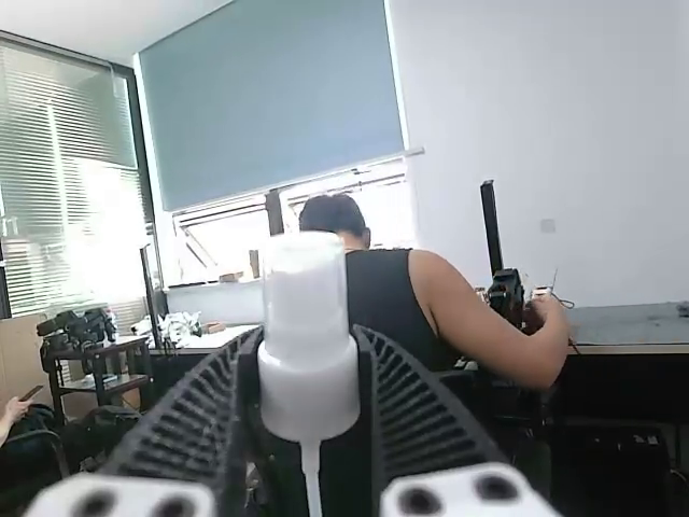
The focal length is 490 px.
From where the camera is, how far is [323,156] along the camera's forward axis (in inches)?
101.26

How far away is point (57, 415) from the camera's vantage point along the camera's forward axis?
2.00 meters

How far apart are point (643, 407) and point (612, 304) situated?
2.189 ft

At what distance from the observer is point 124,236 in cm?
291.1

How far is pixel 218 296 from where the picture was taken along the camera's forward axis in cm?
291.0

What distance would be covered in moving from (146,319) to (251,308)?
0.56m

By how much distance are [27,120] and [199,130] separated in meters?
0.88

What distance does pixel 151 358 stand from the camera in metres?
2.30

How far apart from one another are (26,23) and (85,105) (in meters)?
0.49

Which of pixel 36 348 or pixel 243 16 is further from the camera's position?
pixel 243 16

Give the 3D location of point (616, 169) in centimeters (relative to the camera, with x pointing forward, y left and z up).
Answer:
(198.8, -112.6, 33.4)

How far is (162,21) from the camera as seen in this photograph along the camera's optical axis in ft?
9.13

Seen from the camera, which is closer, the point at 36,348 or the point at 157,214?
the point at 36,348

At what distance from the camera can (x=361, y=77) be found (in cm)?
242.0

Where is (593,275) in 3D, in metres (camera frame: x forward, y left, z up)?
(2.072, -1.078, -0.097)

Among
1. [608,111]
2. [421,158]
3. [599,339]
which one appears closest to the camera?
[599,339]

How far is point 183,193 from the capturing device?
9.969 feet

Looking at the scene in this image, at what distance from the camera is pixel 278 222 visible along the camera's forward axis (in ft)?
8.91

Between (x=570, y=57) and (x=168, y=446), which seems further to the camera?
(x=570, y=57)

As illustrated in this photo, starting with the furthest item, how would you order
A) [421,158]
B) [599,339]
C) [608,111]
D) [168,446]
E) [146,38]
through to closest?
[146,38] → [421,158] → [608,111] → [599,339] → [168,446]

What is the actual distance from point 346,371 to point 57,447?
201.5 centimetres

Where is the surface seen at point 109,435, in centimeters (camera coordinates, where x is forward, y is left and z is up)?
(179.9, 84.1, -67.3)

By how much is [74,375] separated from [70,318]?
312 mm
